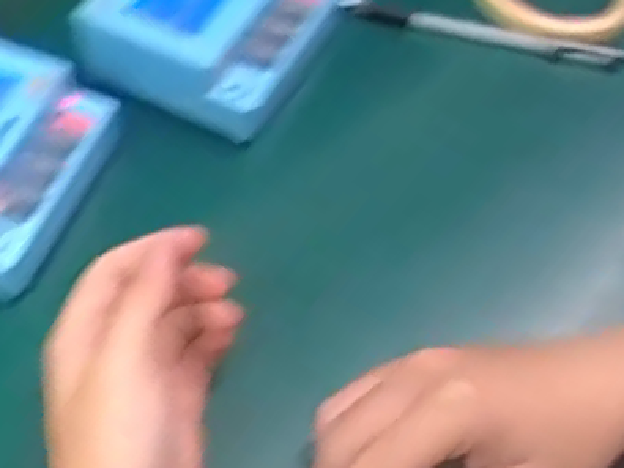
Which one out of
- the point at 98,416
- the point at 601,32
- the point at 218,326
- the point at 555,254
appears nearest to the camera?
the point at 98,416

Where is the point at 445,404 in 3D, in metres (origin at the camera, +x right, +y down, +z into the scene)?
(0.045, 0.058, 0.334)

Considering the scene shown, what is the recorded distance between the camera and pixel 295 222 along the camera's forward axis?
591mm

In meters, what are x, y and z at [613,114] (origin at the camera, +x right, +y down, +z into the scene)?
(0.160, -0.064, 0.526)

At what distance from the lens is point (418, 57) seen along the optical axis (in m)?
0.532

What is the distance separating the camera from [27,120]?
0.426m

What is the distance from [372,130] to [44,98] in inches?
7.84

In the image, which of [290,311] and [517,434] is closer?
[517,434]

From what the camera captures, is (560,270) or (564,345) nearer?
(564,345)

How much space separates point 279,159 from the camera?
22.58 inches

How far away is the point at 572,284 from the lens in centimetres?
58.7

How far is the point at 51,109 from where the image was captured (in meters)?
0.435

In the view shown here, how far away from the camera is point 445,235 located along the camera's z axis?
0.586 m

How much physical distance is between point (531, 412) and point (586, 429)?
2.2 centimetres

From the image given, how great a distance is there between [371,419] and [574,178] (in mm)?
259

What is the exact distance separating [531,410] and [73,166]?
0.220m

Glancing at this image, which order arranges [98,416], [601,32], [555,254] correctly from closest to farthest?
[98,416] → [601,32] → [555,254]

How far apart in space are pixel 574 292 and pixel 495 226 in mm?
63

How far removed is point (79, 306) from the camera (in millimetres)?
362

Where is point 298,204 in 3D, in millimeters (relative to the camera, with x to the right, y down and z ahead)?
(-8, -18, 586)

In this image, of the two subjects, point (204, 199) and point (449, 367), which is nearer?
point (449, 367)

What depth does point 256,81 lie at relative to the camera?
470mm

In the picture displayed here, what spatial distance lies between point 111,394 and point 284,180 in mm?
268
